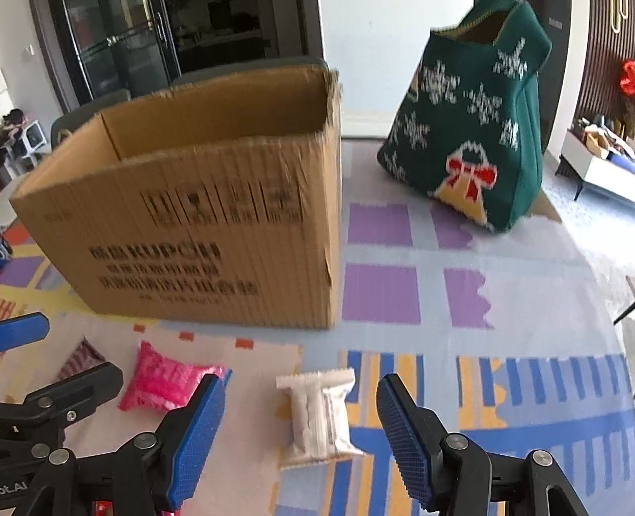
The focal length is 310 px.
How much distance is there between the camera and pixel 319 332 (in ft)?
0.742

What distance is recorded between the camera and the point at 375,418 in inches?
7.03

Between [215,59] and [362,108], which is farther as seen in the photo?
[215,59]

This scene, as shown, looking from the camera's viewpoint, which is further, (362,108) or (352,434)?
(362,108)

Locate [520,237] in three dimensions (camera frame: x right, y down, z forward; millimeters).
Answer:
(218, -28, 288)

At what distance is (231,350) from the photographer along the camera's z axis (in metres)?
0.219

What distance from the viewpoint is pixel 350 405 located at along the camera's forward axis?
0.187 meters

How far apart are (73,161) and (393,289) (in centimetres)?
30.6

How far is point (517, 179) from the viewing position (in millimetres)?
240

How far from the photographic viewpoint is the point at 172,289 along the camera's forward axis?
0.202 m

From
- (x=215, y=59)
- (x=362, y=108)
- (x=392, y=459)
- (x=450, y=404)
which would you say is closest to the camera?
(x=392, y=459)

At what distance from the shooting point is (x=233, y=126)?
0.256 meters

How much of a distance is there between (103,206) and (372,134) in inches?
17.03

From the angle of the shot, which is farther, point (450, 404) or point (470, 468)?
point (450, 404)

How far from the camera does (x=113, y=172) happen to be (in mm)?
129

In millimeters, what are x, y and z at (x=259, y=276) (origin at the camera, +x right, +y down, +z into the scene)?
(-34, 11, 182)

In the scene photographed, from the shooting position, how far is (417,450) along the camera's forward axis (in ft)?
0.234

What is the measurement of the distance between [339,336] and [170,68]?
5.292 ft

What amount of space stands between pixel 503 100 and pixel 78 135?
37.8 cm

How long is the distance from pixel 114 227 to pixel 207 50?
11.492 feet

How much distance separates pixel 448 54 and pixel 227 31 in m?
3.517

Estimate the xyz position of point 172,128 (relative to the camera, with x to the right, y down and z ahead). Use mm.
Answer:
(-134, -126, 256)

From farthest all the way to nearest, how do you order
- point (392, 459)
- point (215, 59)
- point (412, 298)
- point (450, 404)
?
point (215, 59), point (412, 298), point (450, 404), point (392, 459)
